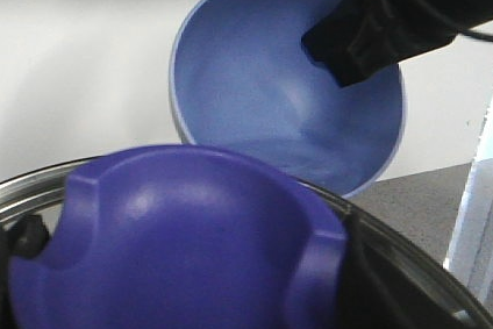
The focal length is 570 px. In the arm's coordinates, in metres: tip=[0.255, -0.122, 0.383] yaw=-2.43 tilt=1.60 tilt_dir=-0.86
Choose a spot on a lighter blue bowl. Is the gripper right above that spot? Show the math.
Lighter blue bowl: at (248, 93)
Where the gripper would land: (183, 259)
Offset right in the picture ≈ 0.047 m
Offset up in the picture ≈ 0.246 m
Picture right, in the arm's axes = (cos(yaw), sin(yaw)) = (cos(-2.43), sin(-2.43)) = (-0.757, -0.653)
Picture up, in the arm's axes = (-sin(yaw), cos(yaw)) = (0.653, -0.757)
Move = offset right × picture right + offset up × picture up = 0.047 × (-0.757, -0.653) + 0.246 × (0.653, -0.757) = (0.125, -0.217) m
Goal = tip + move = (0.255, -0.122) + (0.125, -0.217) = (0.380, -0.339) m
Distance to move = √(0.125² + (-0.217)²) = 0.250 m
Lined up (within 0.02 m)? 0.250 ≥ 0.02, so no
